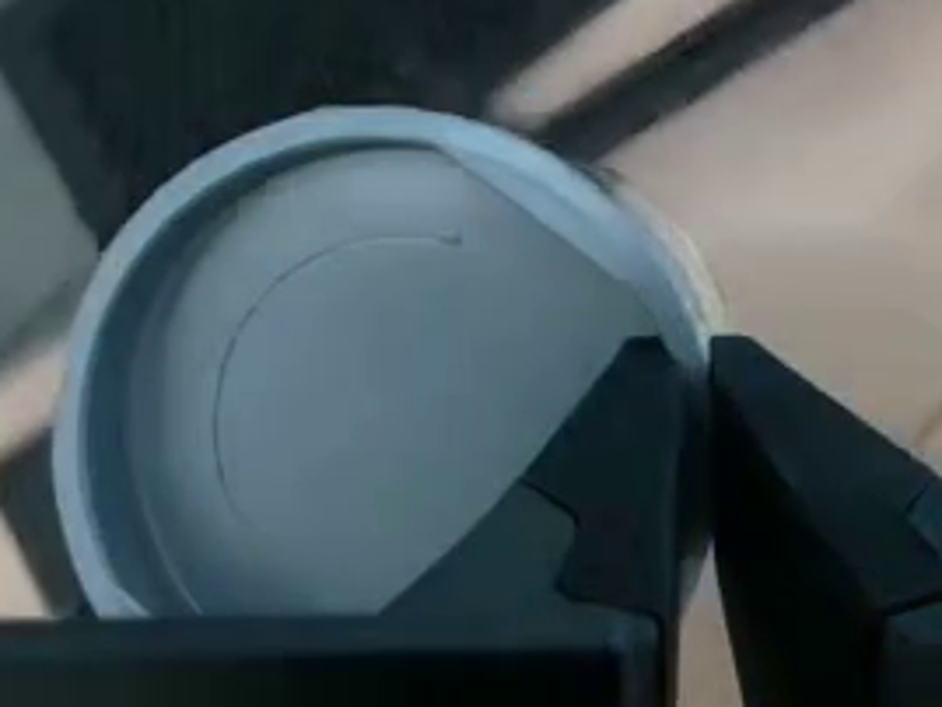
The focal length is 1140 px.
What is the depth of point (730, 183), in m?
0.406
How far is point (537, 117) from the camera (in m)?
0.402
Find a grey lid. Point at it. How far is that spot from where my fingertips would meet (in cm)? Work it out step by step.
Where the fingertips would meet: pixel (690, 391), depth: about 11.0 cm
Grey lid: pixel (369, 299), depth: about 11.8 cm
Ahead = object depth - fingertip depth = 11.8 - 11.0 = 0.8 cm
Right of the fingertips: about -3.3 cm
Down from the fingertips: about -0.8 cm
Total distance = sqrt(ahead^2 + right^2 + down^2) = sqrt(0.8^2 + (-3.3)^2 + (-0.8)^2) = 3.5 cm
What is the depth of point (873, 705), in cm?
6.0
